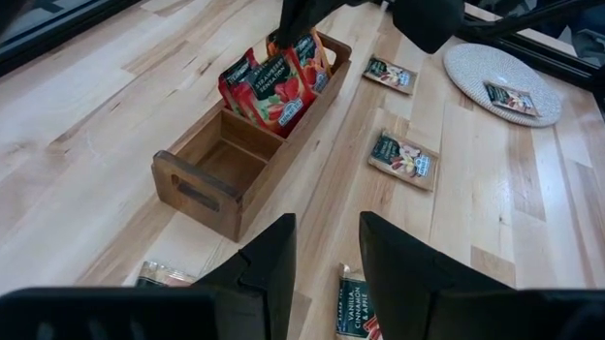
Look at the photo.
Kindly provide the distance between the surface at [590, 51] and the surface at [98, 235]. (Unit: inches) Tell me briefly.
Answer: ~35.2 inches
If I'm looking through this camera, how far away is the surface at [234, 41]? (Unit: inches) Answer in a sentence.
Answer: That's 16.8 inches.
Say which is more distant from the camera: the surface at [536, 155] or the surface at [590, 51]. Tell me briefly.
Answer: Farther: the surface at [590, 51]
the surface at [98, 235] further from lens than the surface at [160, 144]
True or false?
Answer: false
